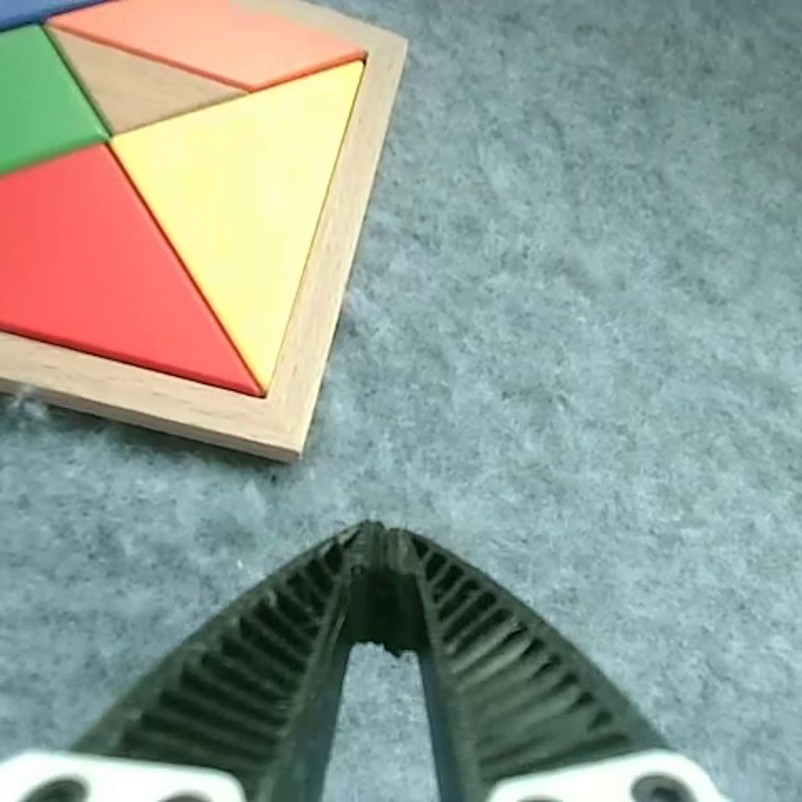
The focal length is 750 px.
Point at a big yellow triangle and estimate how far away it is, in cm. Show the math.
Pixel: (233, 176)
Edges: (128, 171), (317, 227)
Apparent size = sqrt((317 - 128)**2 + (227 - 171)**2) = 197 px
Actual size ~ 4.2 cm
Depth = focal length * actual size / apparent size = 750 * 4.2 / 197 = 16.0 cm
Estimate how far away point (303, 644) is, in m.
0.096
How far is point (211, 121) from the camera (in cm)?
17.7
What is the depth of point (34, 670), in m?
0.137
